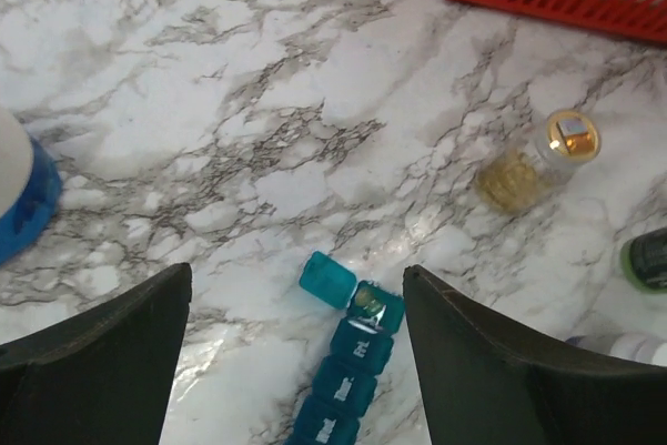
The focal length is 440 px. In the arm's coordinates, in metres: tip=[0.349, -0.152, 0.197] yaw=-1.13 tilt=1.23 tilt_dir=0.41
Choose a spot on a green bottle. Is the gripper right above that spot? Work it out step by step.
Green bottle: pixel (643, 253)
Where the gripper would land: (285, 331)
Error right in the picture ≈ 0.277 m
Error up in the picture ≈ 0.057 m
Picture right, in the arm's axes = (cos(yaw), sin(yaw)) = (cos(-1.13), sin(-1.13)) = (0.427, -0.904)
Picture up, in the arm's axes = (-sin(yaw), cos(yaw)) = (0.904, 0.427)
Move = error right * picture right + error up * picture up = 0.277 * (0.427, -0.904) + 0.057 * (0.904, 0.427) = (0.170, -0.226) m
Target = tip + move = (0.349, -0.152) + (0.170, -0.226) = (0.519, -0.378) m
Distance to move = sqrt(0.170^2 + (-0.226)^2) = 0.283 m
Lined up (within 0.02 m)? 0.283 >= 0.02, so no
